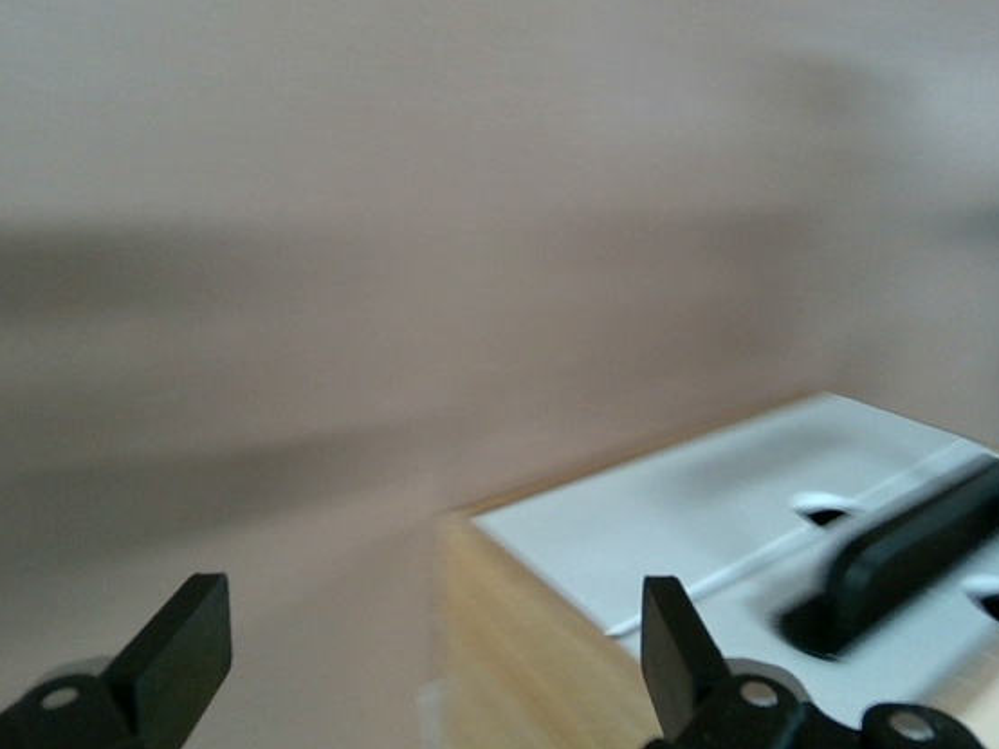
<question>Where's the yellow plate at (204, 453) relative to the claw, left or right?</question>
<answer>I can't find the yellow plate in this picture.</answer>
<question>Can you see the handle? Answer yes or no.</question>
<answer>yes</answer>
